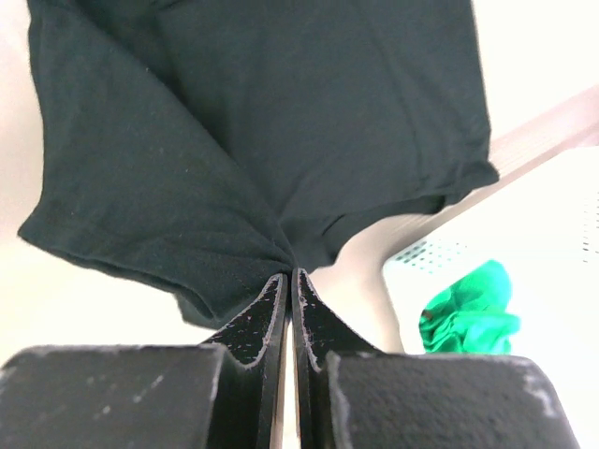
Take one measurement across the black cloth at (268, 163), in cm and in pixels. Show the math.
Physical size ≈ 39.4 cm
Endpoints: (44, 163), (489, 163)
Size in pixels = 489 - 44 = 445 px
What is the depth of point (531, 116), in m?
0.396
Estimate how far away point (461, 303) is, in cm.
38.4
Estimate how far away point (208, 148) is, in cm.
23.9
